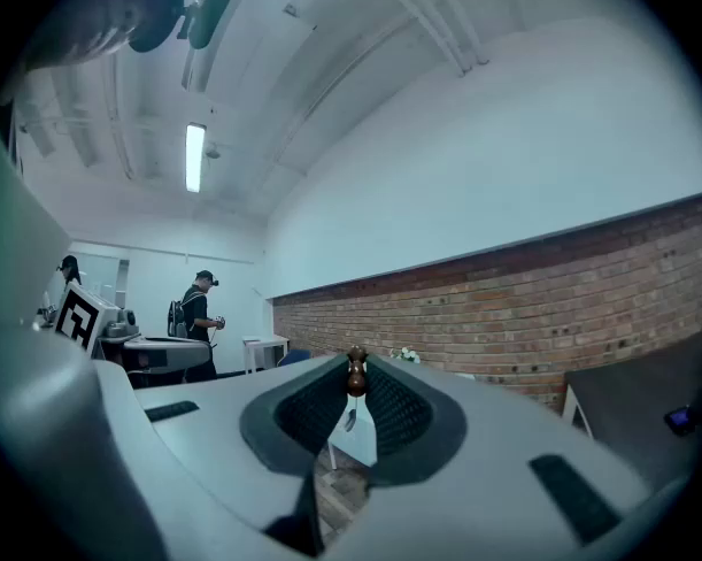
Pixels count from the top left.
1. Which has more distance from the camera: pixel [297, 260] or pixel [214, 239]?
pixel [214, 239]
2. Looking at this photo, what's the depth of pixel [238, 309]? Say it as you would aloud.
two hundred eighty-seven centimetres
3. how far past pixel [342, 184] is pixel [234, 370], depth-wise
Say it as you would aloud.
one hundred nine centimetres
4. For this image, determine the depth of pixel [238, 335]. Say it as you would aloud.
two hundred seventy-nine centimetres
5. quick q: pixel [216, 361] under 100 centimetres from the cam? Write 1 for yes and 0 for no.
0
